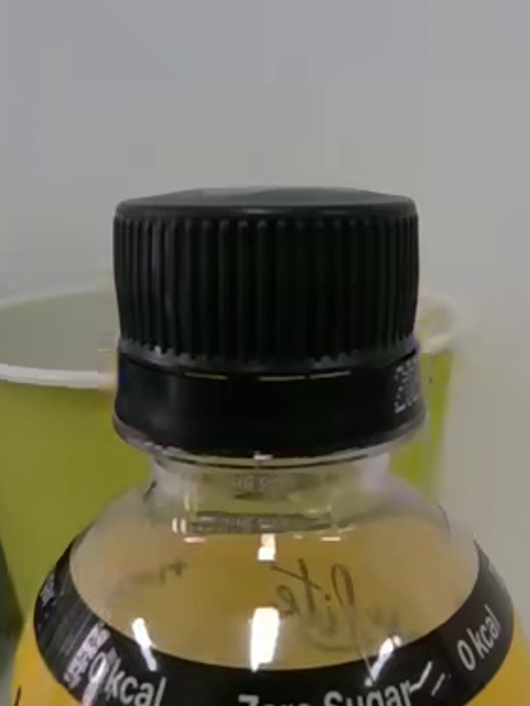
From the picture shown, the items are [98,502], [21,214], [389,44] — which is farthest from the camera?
[21,214]

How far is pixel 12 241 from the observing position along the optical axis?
39.8 centimetres

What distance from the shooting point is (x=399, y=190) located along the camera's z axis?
36.9 centimetres

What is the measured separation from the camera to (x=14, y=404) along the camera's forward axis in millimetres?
218

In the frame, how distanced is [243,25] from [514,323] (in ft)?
0.637

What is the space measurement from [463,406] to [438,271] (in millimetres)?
75

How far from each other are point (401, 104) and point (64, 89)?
162mm

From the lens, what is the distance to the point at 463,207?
36.8 cm

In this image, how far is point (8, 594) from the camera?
18.03 inches

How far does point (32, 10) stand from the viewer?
0.367 metres

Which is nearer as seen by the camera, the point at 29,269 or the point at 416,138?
the point at 416,138

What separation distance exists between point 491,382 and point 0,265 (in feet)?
0.880

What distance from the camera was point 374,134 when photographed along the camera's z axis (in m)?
0.364

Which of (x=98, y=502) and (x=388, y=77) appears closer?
(x=98, y=502)

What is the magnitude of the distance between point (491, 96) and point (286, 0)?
103 millimetres

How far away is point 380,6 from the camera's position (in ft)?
1.149

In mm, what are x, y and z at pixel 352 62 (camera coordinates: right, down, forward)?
(40, -133, 357)

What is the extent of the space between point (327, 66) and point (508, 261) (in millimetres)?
127

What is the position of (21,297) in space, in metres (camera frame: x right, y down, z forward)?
(-0.113, -0.025, 0.350)

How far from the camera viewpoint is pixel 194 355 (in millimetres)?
80

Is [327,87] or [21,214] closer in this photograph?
[327,87]

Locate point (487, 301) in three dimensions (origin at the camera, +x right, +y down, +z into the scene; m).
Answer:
(0.113, -0.026, 0.379)

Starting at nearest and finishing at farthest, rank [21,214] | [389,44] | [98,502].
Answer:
[98,502] < [389,44] < [21,214]
